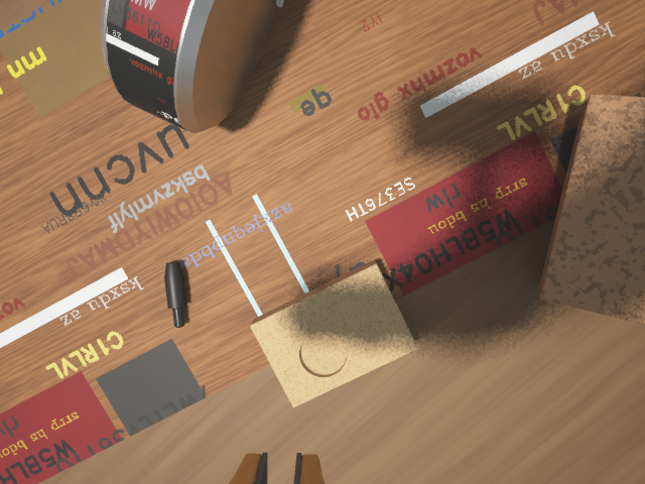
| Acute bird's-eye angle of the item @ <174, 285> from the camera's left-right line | 86° |
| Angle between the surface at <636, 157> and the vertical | 65° |
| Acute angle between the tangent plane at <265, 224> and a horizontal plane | 0° |
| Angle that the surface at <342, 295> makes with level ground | 0° |
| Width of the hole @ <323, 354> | 2.4 cm |
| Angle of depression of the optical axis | 84° |
